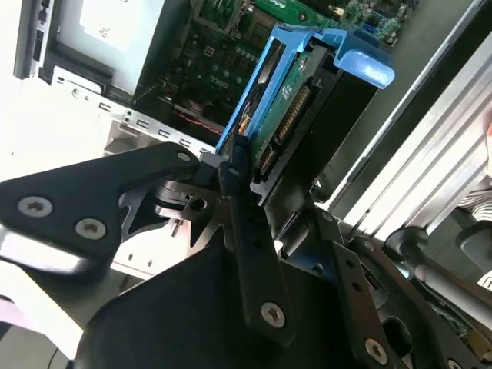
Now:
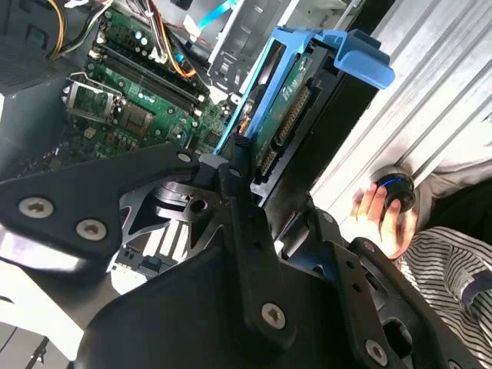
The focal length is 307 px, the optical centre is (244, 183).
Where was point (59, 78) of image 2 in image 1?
out of view
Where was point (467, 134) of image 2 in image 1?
out of view
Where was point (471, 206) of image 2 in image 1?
out of view
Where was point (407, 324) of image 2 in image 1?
on the gripper
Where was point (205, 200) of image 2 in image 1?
moved
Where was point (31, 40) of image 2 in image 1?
out of view
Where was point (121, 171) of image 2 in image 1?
on the gripper
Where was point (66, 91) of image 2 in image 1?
out of view
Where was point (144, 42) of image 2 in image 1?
out of view
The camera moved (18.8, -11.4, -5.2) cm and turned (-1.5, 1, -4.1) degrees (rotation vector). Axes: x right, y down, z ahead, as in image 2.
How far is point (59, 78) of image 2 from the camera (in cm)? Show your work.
Match in image 1: out of view, so can't triangulate
Estimated depth ≈ 37.2 cm
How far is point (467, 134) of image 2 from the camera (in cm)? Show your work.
Match in image 1: out of view, so can't triangulate
Estimated depth ≈ 46.2 cm
